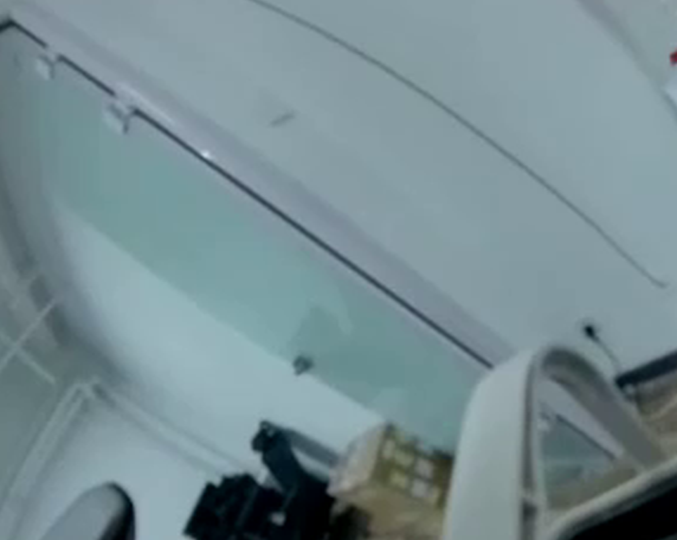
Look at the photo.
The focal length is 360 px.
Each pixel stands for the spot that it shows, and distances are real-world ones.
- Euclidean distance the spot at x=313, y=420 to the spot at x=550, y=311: 1.992 m
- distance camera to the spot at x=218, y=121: 0.931 m
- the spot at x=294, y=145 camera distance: 0.990 m
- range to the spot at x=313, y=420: 2.474 m
